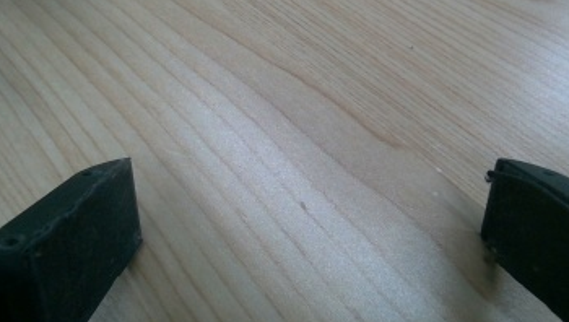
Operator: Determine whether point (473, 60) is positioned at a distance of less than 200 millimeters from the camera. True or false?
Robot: True
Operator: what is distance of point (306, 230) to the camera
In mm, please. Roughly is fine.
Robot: Approx. 97 millimeters
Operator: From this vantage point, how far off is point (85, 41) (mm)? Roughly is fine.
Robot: Approx. 125 millimeters
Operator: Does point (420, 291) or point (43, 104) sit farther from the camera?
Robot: Point (43, 104)
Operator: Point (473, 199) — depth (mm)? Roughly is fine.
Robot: Approx. 101 millimeters
